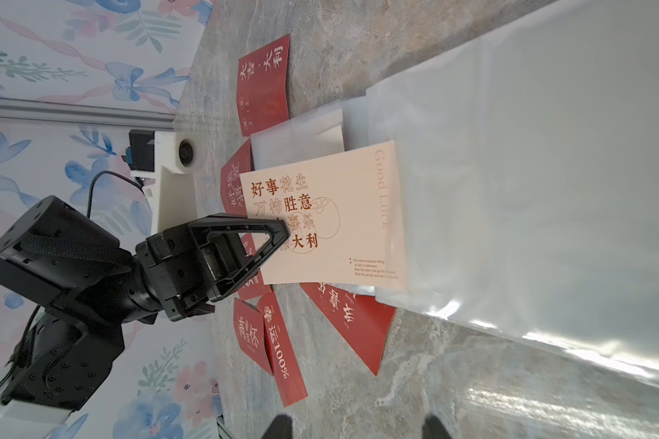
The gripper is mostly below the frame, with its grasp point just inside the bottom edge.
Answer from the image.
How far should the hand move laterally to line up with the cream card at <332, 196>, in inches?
1.0 inches to the left.

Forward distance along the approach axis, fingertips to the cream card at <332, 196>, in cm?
~17.7 centimetres.

